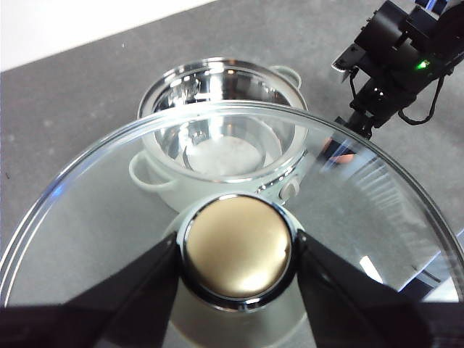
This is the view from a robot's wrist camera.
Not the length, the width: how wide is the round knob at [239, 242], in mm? Approximately 36 mm.
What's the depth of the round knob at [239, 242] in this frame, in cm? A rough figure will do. Approximately 11 cm.
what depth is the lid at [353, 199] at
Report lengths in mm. Approximately 546 mm.
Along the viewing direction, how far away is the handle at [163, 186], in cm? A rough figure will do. Approximately 45 cm.
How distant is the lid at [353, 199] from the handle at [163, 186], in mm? Approximately 309 mm.
